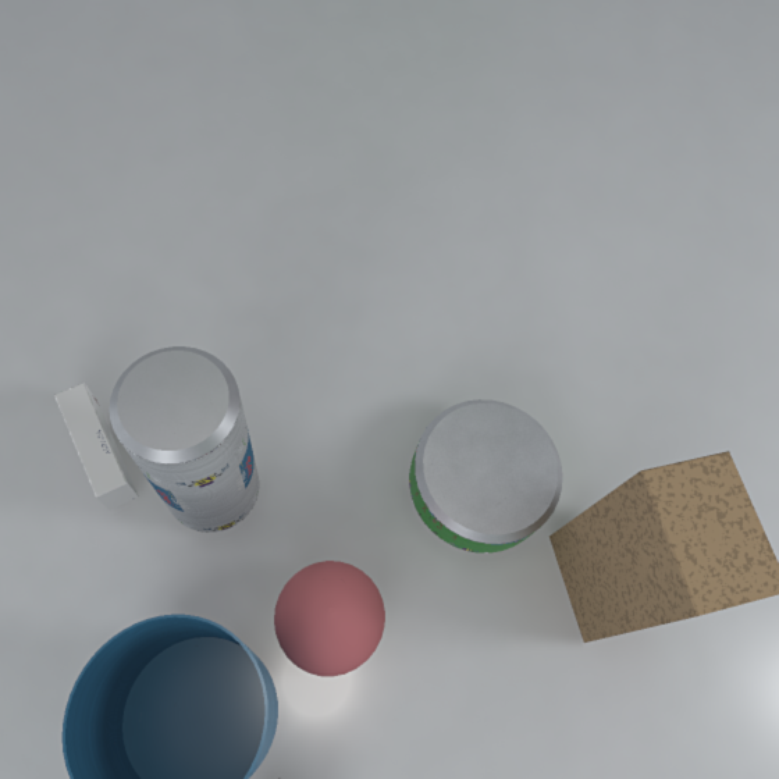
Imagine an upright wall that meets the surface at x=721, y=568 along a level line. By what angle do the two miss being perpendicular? ~0°
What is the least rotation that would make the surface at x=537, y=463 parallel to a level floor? ~0°
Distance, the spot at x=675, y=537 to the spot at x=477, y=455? ~13.1cm
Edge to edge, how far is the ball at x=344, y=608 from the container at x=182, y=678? ~1.1cm
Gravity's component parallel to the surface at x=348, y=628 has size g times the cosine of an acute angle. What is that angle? ~66°
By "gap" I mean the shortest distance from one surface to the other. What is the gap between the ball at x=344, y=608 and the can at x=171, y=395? ~4.7cm
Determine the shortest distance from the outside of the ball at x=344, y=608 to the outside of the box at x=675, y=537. ~10.8cm
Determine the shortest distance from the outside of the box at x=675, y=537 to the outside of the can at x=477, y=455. ~0.9cm
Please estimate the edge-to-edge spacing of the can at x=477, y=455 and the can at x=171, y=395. ~8.8cm
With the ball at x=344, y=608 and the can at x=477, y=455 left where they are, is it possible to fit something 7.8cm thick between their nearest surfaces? No
